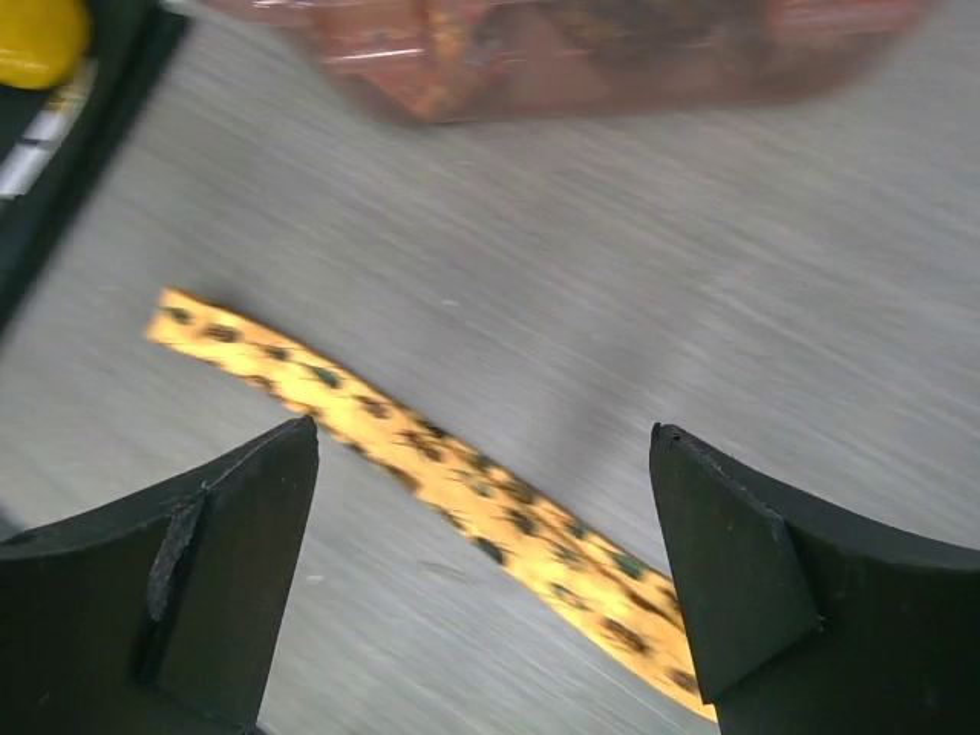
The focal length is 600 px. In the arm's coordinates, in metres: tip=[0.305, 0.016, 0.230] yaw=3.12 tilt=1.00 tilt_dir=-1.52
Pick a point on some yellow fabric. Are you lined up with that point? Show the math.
Yellow fabric: pixel (601, 588)
Where the gripper would land if lowered straight down: (528, 440)
Error right in the picture ≈ 0.042 m
Error up in the picture ≈ -0.084 m
Picture right, in the arm's axes = (cos(yaw), sin(yaw)) = (cos(3.12), sin(3.12)) = (-1.000, 0.022)
Picture up, in the arm's axes = (-sin(yaw), cos(yaw)) = (-0.022, -1.000)
Move = error right × picture right + error up × picture up = 0.042 × (-1.000, 0.022) + (-0.084) × (-0.022, -1.000) = (-0.040, 0.085) m
New position = tip + move = (0.305, 0.016) + (-0.040, 0.085) = (0.265, 0.101) m
Length of the move = √((-0.040)² + 0.085²) = 0.094 m
Lined up (within 0.02 m)? 0.094 ≥ 0.02, so no
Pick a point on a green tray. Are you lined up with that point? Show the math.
Green tray: pixel (138, 37)
Where the gripper would land if lowered straight down: (528, 440)
Error right in the picture ≈ -0.275 m
Error up in the picture ≈ 0.281 m
Picture right, in the arm's axes = (cos(yaw), sin(yaw)) = (cos(3.12), sin(3.12)) = (-1.000, 0.022)
Picture up, in the arm's axes = (-sin(yaw), cos(yaw)) = (-0.022, -1.000)
Move = error right × picture right + error up × picture up = -0.275 × (-1.000, 0.022) + 0.281 × (-0.022, -1.000) = (0.269, -0.287) m
New position = tip + move = (0.305, 0.016) + (0.269, -0.287) = (0.574, -0.271) m
Length of the move = √(0.269² + (-0.287)²) = 0.393 m
Lined up (within 0.02 m)? 0.393 ≥ 0.02, so no
